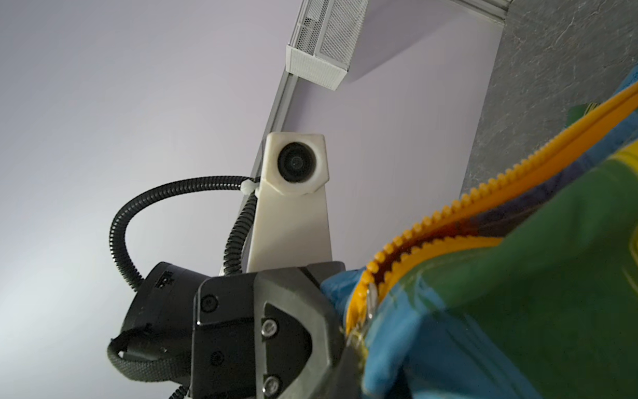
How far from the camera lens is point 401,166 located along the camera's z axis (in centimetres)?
69.5

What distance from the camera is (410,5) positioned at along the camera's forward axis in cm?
68.5

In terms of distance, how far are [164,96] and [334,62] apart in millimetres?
341

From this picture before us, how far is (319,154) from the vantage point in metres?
0.193

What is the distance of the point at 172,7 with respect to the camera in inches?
26.37

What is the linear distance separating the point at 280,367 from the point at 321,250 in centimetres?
6.3

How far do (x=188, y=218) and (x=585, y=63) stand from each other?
67.5 centimetres

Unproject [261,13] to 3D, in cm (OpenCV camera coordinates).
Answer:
(-10.8, -34.0, 67.3)

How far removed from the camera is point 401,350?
0.253ft

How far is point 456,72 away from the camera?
68.6 cm

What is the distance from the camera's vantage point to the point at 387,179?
696 mm

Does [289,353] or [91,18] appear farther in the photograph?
[91,18]

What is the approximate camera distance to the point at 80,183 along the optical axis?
26.92 inches

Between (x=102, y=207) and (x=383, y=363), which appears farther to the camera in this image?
(x=102, y=207)

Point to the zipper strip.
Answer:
(510, 177)

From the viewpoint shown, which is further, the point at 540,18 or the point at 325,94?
the point at 325,94

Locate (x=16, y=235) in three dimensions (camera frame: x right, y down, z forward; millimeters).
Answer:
(-508, 52, 686)

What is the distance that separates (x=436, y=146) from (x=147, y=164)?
1.817 ft
